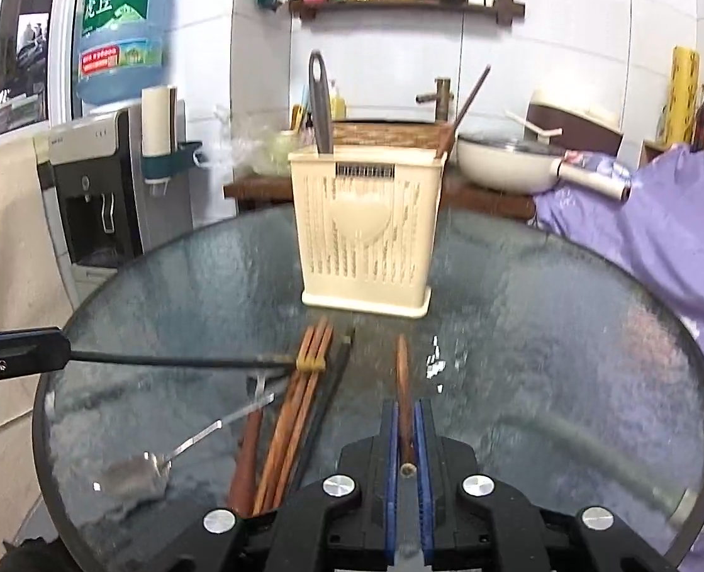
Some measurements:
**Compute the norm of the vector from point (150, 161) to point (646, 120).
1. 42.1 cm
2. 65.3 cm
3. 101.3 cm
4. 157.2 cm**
4

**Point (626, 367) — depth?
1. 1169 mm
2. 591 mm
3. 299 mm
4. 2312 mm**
3

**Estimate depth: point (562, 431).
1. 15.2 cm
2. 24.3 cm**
2

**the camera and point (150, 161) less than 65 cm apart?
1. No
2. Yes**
1

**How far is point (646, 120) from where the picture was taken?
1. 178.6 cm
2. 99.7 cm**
2

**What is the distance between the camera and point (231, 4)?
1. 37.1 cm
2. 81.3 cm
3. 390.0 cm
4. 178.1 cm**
2

